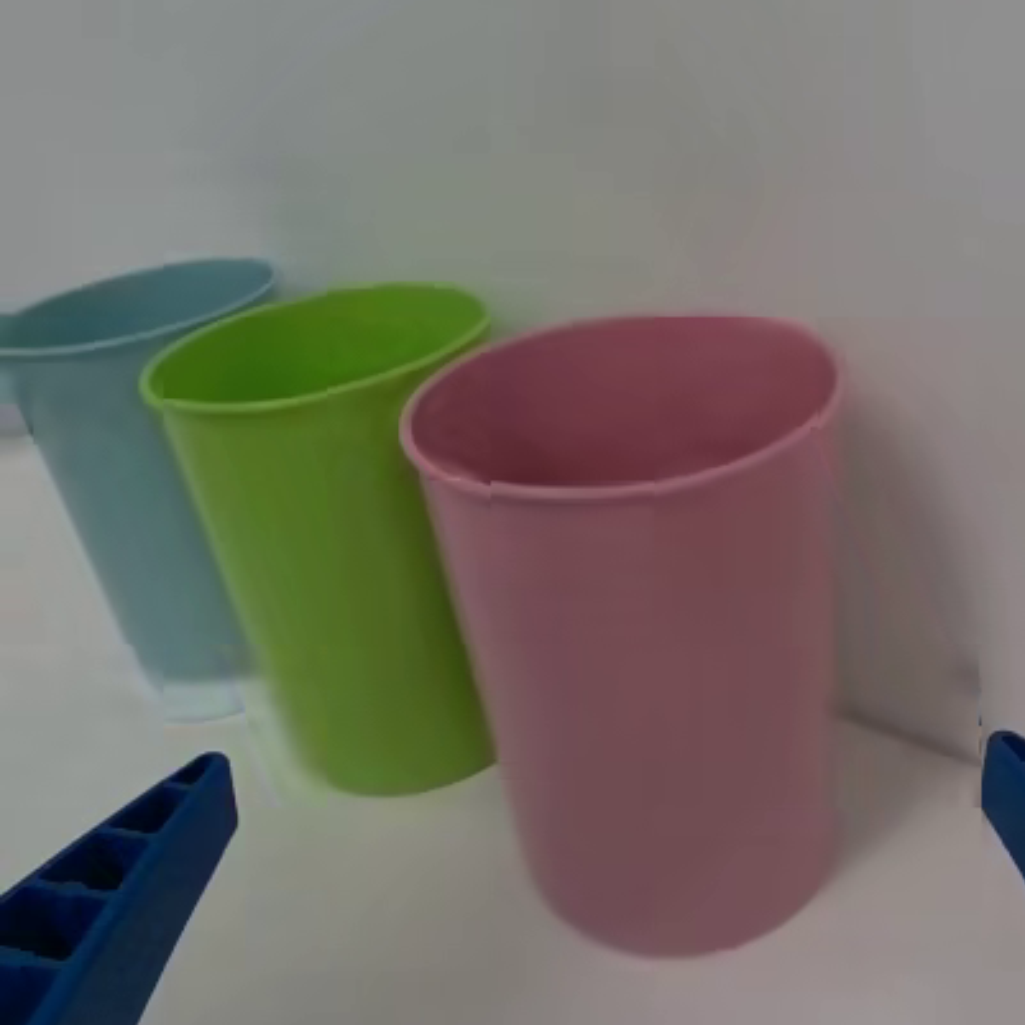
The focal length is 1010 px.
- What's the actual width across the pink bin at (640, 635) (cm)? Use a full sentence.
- The pink bin at (640, 635) measures 14 centimetres across.
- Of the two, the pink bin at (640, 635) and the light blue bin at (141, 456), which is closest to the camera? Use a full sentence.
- Of the pink bin at (640, 635) and the light blue bin at (141, 456), the shallower in depth is the pink bin.
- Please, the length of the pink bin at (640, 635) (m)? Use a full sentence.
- The length of the pink bin at (640, 635) is about 0.26 metres.
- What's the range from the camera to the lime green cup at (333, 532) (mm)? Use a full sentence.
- Relative to the camera, the lime green cup at (333, 532) sits at a depth of 434 millimetres.
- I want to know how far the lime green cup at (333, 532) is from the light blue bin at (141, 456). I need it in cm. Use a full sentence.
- From the lime green cup at (333, 532) to the light blue bin at (141, 456) it is 17 centimetres.
